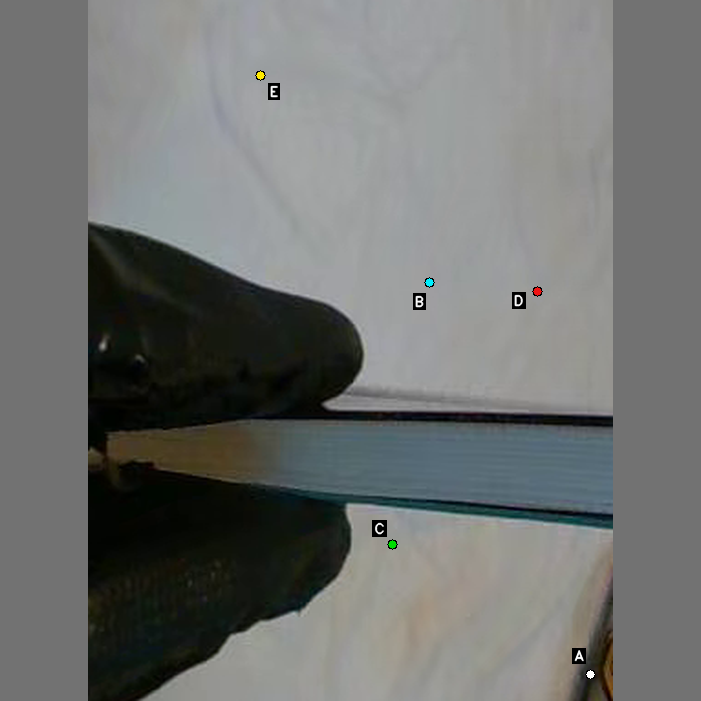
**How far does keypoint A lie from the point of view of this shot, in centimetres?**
around 59.6 cm

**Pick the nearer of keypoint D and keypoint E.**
keypoint E

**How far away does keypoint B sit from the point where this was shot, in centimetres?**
around 42.9 cm

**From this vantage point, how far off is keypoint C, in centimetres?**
around 40.0 cm

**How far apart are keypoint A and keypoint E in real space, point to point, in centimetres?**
around 52.8 cm

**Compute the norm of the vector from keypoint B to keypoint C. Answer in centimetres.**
around 14.9 cm

